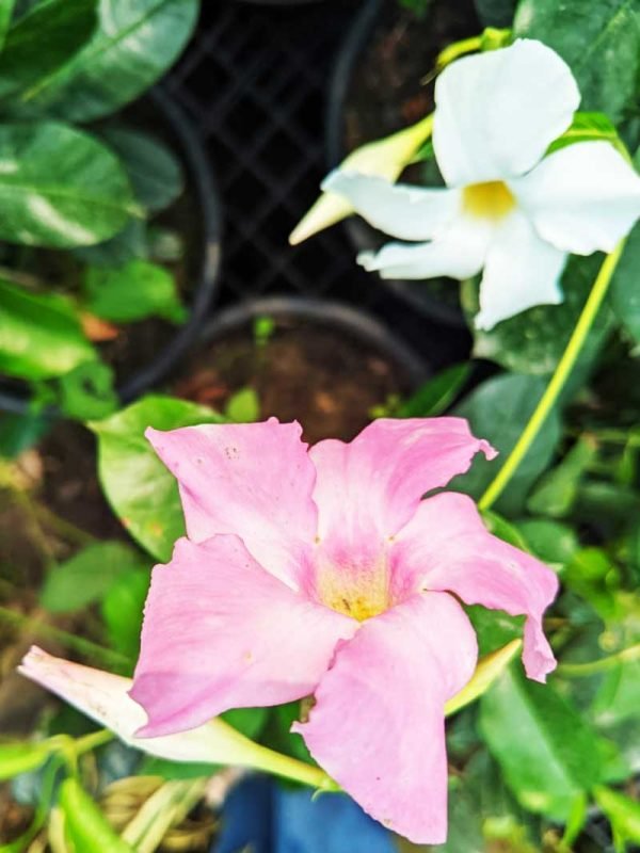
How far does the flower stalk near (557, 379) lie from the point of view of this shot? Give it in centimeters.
about 40.0cm

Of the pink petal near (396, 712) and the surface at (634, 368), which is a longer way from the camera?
the surface at (634, 368)

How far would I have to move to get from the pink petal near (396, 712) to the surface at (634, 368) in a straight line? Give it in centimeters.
about 26.6cm

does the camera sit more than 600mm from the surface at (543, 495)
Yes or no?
no

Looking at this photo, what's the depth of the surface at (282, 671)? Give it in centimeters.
about 30.4cm

